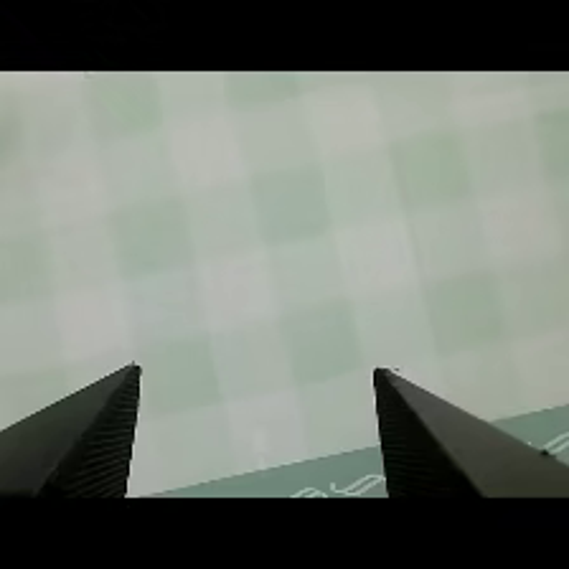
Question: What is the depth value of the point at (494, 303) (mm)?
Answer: 318

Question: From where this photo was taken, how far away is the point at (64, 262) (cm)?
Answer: 33.2

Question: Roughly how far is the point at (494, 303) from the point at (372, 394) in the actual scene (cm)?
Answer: 7.9

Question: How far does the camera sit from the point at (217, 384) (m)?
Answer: 0.322

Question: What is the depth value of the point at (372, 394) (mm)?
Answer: 318

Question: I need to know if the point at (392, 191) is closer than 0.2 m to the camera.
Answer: No

